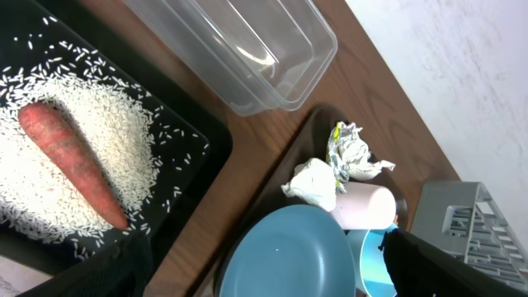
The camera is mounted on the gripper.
Carrying the brown tray at (308, 145) to the black tray at (21, 20) means a horizontal move to the left in the frame.
toward the black tray at (21, 20), the camera-relative depth direction for the brown tray at (308, 145): closer
